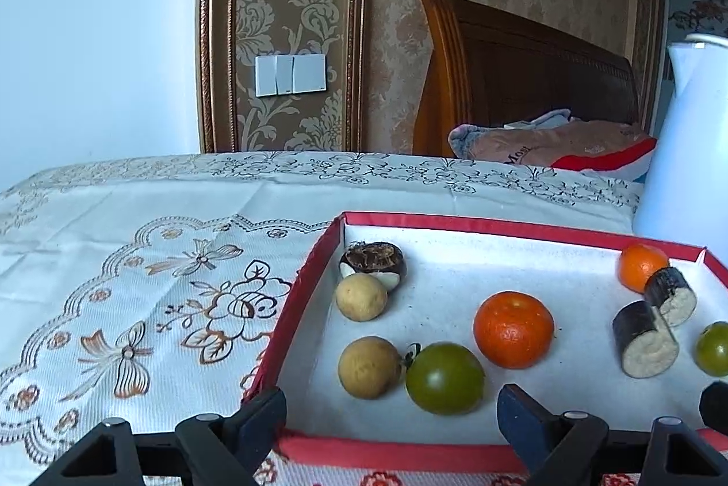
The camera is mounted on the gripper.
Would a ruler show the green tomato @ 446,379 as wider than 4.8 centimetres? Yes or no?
No.
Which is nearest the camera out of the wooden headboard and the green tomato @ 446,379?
green tomato
